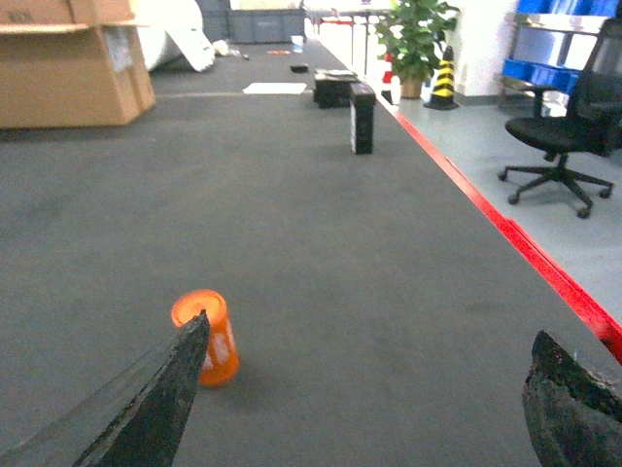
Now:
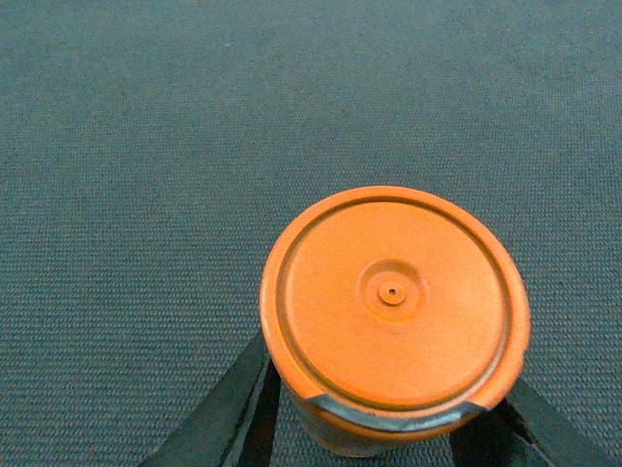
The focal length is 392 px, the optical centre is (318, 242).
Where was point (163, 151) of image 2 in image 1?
[144, 298]
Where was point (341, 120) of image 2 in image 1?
[224, 281]
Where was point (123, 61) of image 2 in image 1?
[126, 259]
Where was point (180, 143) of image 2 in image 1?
[151, 294]
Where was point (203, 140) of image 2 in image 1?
[162, 293]
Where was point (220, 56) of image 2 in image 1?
[173, 255]
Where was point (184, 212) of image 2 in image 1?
[152, 321]
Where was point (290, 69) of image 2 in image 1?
[205, 260]
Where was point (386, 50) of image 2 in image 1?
[251, 248]
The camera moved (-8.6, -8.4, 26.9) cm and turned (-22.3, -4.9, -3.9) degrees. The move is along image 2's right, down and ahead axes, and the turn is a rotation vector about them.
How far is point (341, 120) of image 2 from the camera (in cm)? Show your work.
In image 1: (224, 281)
Lens distortion: small
Corrected for the turn = (224, 281) rotated by (22.3, 4.9, 3.9) degrees = (259, 120)
Shift in x = 259 - 341 = -82 px
Pixels from centre = 259 - 318 = -59 px
Depth = (focal length · move right - pixels from centre · move ahead) / shift = (392 · (-8.6) - (-59) · 26.9) / (-82) = (-3371.2 - (-1587.1)) / (-82) = -1784.1 / (-82) = 21.8 cm
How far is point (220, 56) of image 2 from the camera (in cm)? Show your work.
In image 1: (173, 255)
Lens distortion: small
Corrected for the turn = (173, 255) rotated by (22.3, 4.9, 3.9) degrees = (207, 89)
Shift in y = 89 - 56 = 33 px
Pixels from centre = 89 - 242 = -153 px
Depth = (focal length · move down - pixels from centre · move ahead) / shift = (392 · (-8.4) - (-153) · 26.9) / 33 = (-3292.8 - (-4115.7)) / 33 = 822.9 / 33 = 24.9 cm
